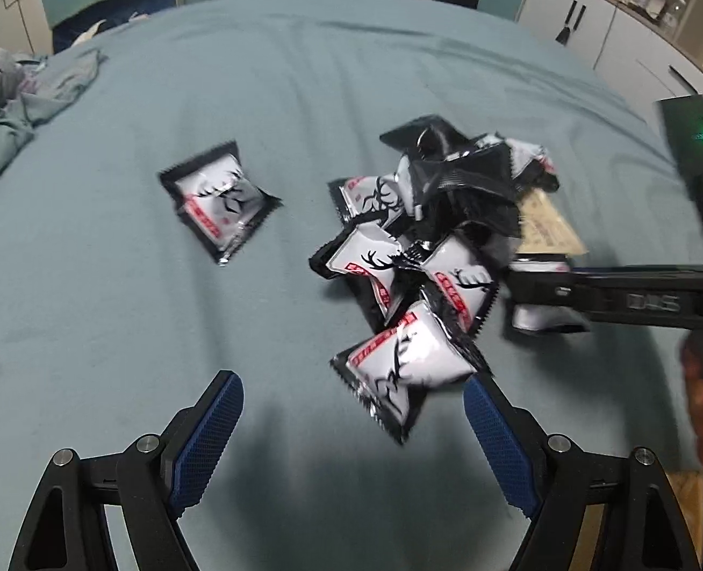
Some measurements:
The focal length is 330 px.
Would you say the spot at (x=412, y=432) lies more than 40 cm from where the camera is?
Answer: no
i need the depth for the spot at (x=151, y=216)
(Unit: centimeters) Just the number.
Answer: 19.5
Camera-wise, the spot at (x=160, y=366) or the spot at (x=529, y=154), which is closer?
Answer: spot at (x=160, y=366)
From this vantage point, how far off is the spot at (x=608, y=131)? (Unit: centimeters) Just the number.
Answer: 34.0
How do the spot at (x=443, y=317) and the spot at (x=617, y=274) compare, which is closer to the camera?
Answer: spot at (x=617, y=274)
